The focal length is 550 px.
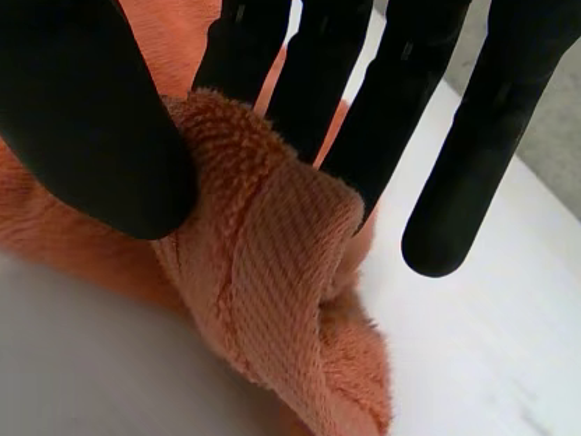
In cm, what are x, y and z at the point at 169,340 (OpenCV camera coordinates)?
(-3.1, 3.1, 13.7)

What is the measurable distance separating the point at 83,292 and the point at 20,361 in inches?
0.89

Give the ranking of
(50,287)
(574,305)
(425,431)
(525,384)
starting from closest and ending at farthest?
(50,287) → (425,431) → (525,384) → (574,305)

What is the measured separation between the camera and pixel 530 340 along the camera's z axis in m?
0.28

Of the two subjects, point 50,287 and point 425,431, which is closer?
point 50,287

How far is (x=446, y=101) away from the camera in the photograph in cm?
54.4

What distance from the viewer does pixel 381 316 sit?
210 millimetres

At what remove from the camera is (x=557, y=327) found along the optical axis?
1.034 ft

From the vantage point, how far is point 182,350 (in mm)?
138

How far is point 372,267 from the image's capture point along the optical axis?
23.0 centimetres

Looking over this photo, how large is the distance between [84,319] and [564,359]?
0.26 m

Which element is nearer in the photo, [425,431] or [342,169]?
[342,169]

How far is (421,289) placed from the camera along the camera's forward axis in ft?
0.79

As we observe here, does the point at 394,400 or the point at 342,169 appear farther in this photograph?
the point at 394,400

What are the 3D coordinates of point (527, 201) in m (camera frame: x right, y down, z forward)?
(0.198, -0.013, 0.471)

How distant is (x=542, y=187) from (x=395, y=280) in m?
0.39

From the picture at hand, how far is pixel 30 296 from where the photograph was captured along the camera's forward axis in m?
0.12

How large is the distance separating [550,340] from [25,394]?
0.880 feet

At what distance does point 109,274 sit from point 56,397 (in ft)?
0.11

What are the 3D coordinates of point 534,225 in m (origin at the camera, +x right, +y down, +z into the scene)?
(0.188, 0.007, 0.434)

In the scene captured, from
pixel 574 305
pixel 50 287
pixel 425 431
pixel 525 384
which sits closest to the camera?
pixel 50 287

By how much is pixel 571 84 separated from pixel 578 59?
0.02 m

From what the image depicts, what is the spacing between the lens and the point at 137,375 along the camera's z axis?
0.418ft
